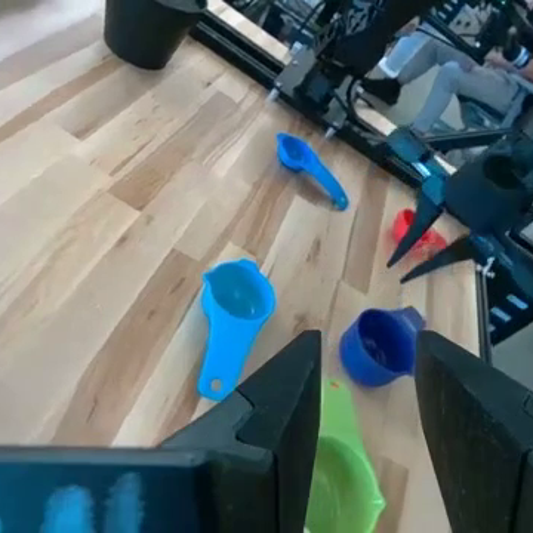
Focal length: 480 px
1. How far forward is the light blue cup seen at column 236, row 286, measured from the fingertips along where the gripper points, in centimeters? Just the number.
32.7
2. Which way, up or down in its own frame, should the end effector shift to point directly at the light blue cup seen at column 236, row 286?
down
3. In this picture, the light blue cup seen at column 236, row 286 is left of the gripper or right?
left
